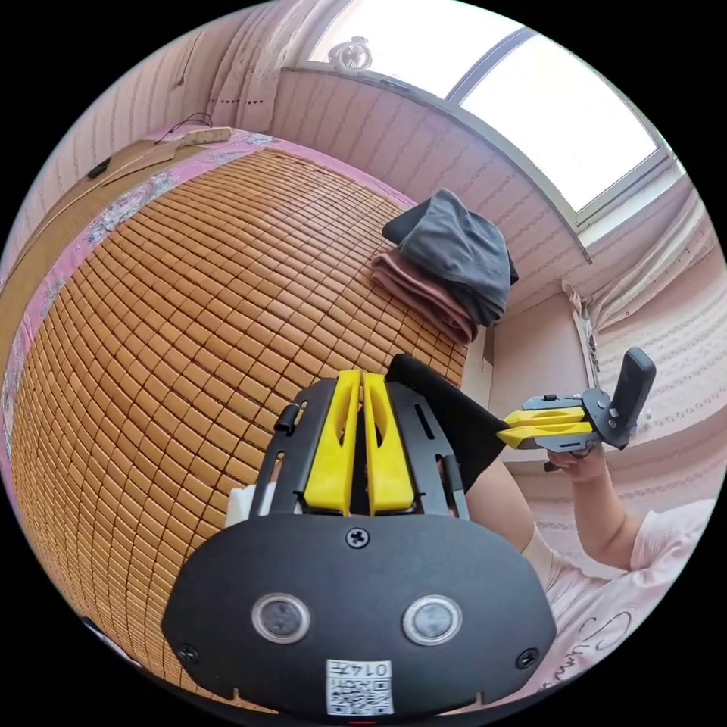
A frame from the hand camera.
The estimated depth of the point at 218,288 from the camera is 29.0cm.
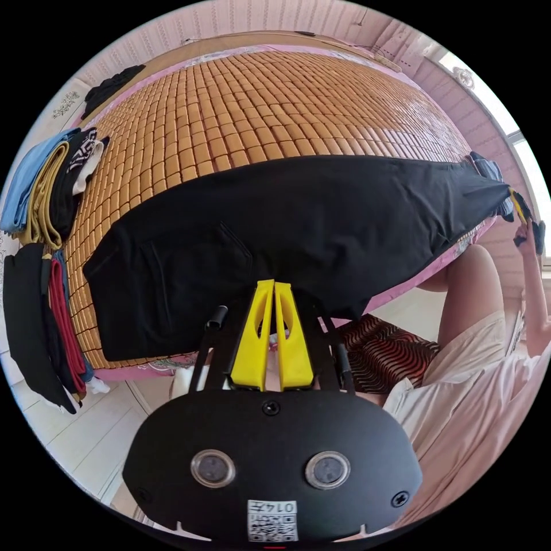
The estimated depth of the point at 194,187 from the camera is 17.3cm.
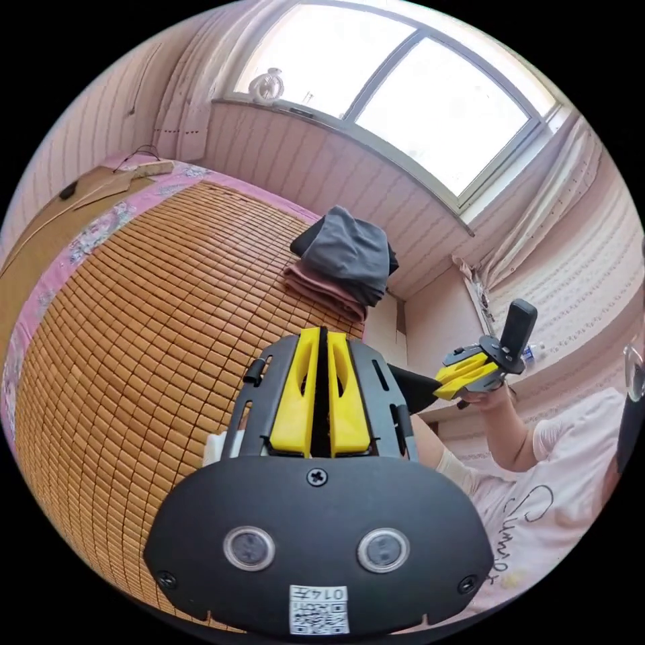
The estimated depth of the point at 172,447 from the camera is 23.5cm.
